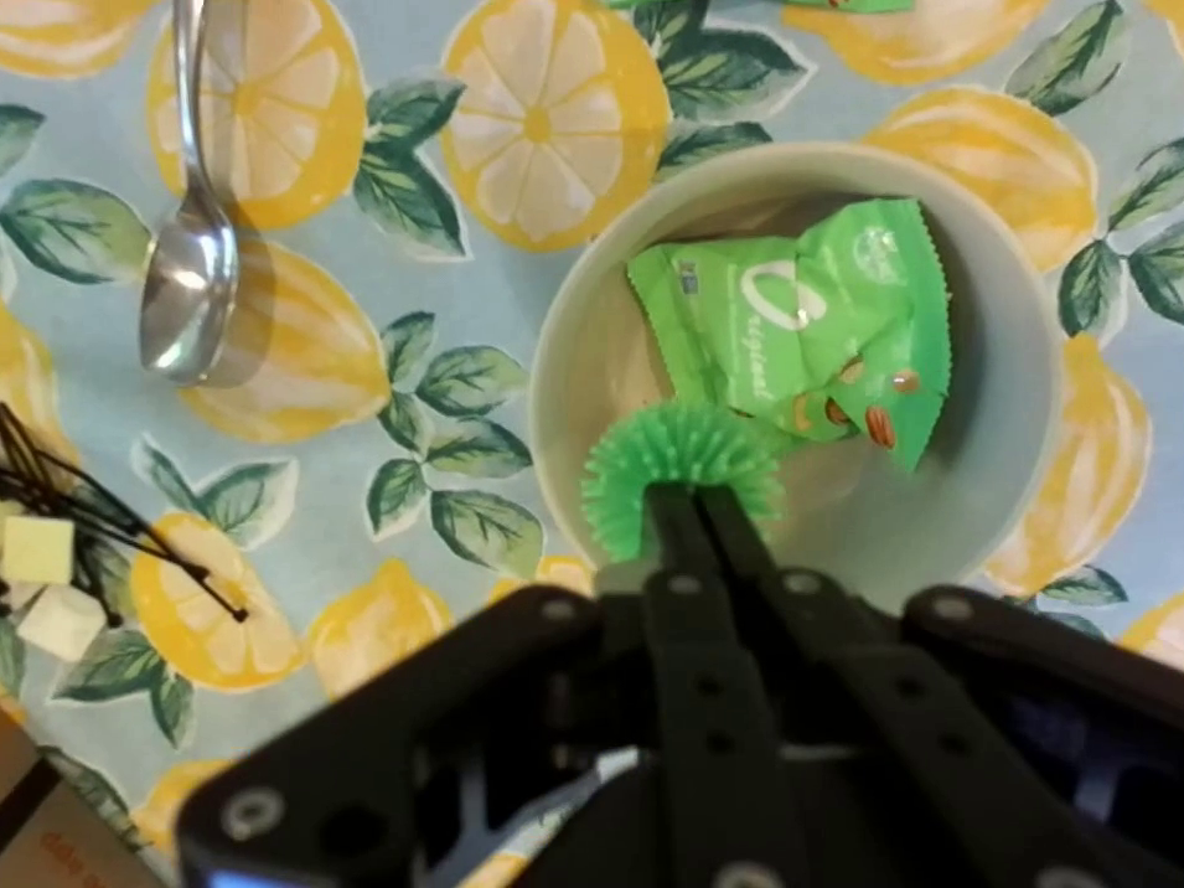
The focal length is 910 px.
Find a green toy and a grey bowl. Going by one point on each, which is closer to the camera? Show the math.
Green toy: pixel (670, 443), depth: about 17.2 cm
Grey bowl: pixel (1018, 367), depth: about 25.3 cm
Comparison: 17.2 < 25.3
Closer to the camera: green toy
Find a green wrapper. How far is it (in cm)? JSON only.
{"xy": [764, 305], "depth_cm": 26.9}
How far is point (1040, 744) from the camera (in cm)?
10.9
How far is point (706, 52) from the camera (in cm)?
28.4
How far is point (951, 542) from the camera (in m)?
0.26
